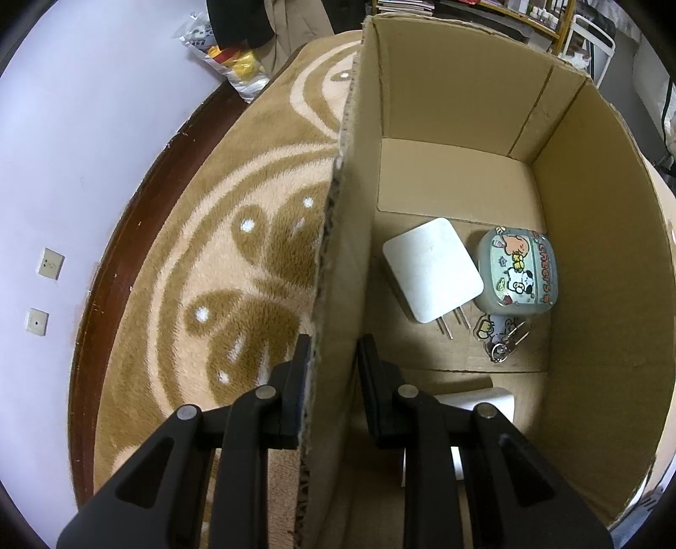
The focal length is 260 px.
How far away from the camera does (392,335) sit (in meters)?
0.145

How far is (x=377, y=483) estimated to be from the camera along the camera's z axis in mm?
119

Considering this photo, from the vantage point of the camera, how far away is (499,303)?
0.123 m

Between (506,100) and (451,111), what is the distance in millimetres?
42

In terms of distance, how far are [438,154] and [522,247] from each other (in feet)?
0.310

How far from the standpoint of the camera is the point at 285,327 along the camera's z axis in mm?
171

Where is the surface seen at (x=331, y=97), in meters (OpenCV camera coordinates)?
(-0.003, -0.189, 0.231)

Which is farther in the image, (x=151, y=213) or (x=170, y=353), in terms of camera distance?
(x=151, y=213)

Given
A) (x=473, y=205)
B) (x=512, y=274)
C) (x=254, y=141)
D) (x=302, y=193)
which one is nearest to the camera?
(x=512, y=274)

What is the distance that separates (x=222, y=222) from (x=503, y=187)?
0.744 feet

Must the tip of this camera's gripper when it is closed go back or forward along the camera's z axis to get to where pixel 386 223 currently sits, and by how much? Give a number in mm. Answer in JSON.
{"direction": "forward", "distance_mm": 33}

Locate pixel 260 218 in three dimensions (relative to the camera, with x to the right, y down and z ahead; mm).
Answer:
(-59, -45, 196)

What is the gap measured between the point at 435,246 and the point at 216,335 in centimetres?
15.7

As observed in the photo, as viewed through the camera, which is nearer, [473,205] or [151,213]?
[473,205]

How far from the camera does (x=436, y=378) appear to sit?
13.5 centimetres

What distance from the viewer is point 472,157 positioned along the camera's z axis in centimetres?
16.8

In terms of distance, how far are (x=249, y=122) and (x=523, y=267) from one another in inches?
11.32

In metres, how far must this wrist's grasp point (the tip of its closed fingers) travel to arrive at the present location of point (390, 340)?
0.035

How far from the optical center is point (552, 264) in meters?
0.116

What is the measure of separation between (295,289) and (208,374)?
3.61 inches

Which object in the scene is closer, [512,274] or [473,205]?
[512,274]

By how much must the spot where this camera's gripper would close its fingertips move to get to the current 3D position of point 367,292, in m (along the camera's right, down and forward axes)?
(0.020, -0.024, 0.022)

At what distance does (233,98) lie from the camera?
89.3cm

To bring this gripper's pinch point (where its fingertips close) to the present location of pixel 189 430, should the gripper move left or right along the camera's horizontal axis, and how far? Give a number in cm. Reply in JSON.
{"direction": "left", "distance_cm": 4.0}

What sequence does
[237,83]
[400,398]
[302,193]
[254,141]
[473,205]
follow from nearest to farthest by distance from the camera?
[400,398]
[473,205]
[302,193]
[254,141]
[237,83]

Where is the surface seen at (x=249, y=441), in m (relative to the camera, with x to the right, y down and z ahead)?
(-0.022, 0.042, 0.054)

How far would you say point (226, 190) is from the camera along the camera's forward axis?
0.688 ft
